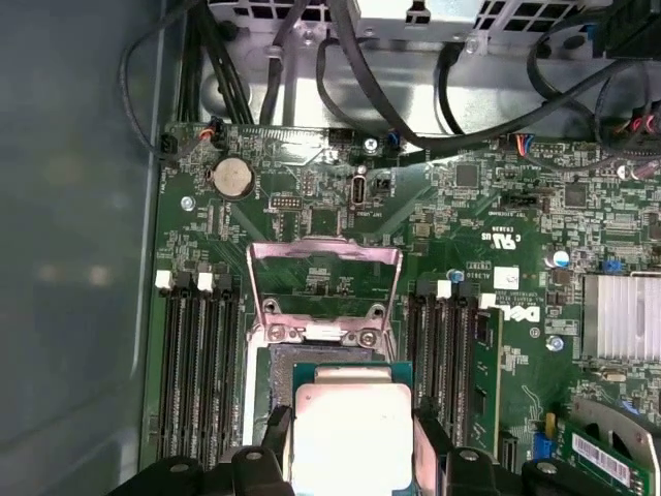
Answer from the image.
How far does the camera sit from the open motherboard socket at column 311, row 364? Report lengths in mm. Roughly is fine. -> About 155mm.
does the cpu at column 351, row 426 sit further than 99mm away from the lens
Write 1 for yes and 0 for no. -> 1
In this picture, how far from the camera is pixel column 234, row 271? Report lengths in mm. Roughly is fine. -> About 216mm.
From the camera's point of view, is pixel column 567, row 225 more than 400mm away? Write 1 for yes and 0 for no. -> 0
What's the camera's distance to pixel column 200, row 163? Report lengths in mm. Roughly is fine. -> About 220mm.
Is pixel column 109, row 335 nearer than 78mm to the camera or not? Write 1 for yes and 0 for no. -> 0
